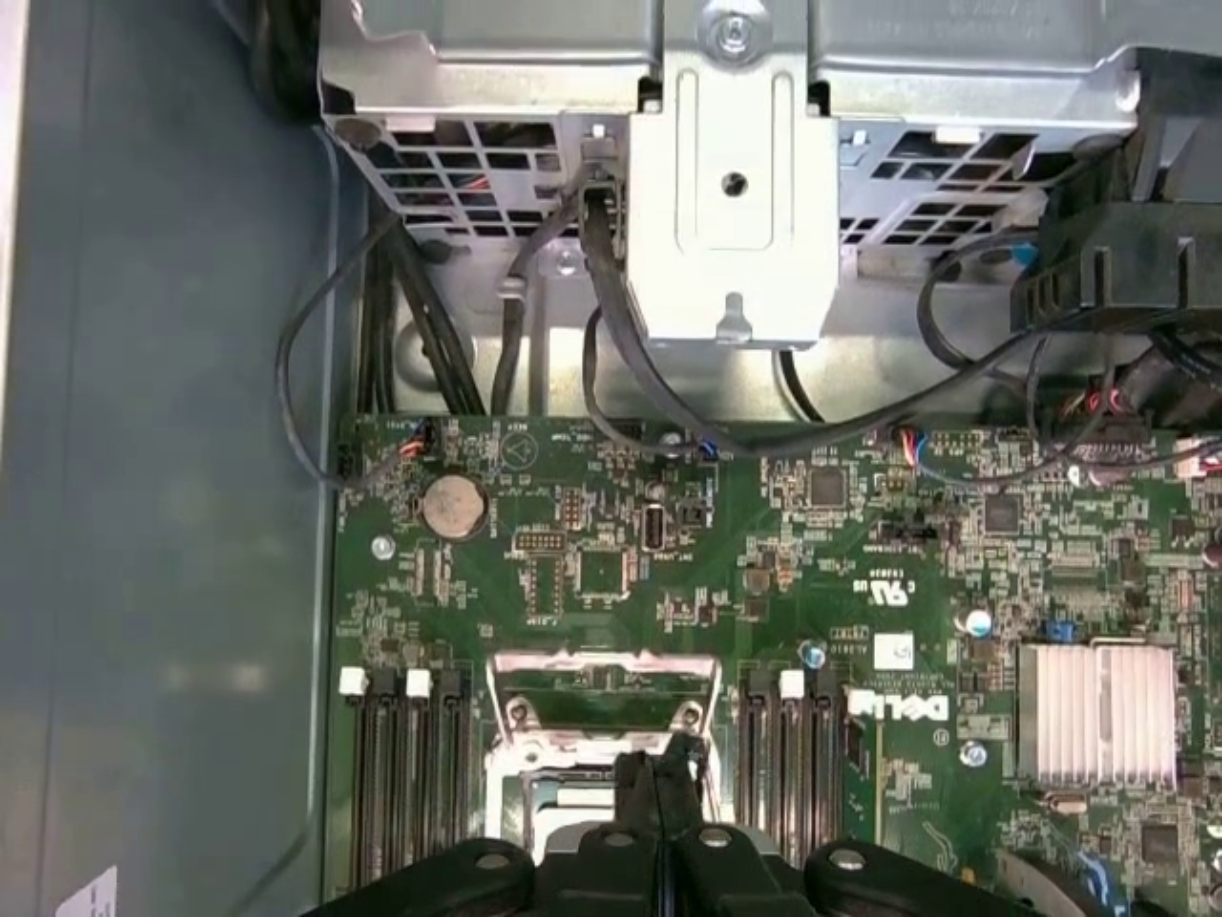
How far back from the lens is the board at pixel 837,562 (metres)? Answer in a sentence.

The board at pixel 837,562 sits 0.251m from the camera.

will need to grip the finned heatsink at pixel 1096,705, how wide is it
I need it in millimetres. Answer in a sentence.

The physical width of the finned heatsink at pixel 1096,705 comes out to 49mm.

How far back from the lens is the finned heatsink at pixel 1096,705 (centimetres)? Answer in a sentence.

From the lens, the finned heatsink at pixel 1096,705 is about 24.0cm away.

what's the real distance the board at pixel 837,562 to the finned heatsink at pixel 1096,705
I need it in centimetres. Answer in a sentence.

The direct distance between the board at pixel 837,562 and the finned heatsink at pixel 1096,705 works out to 9.3cm.

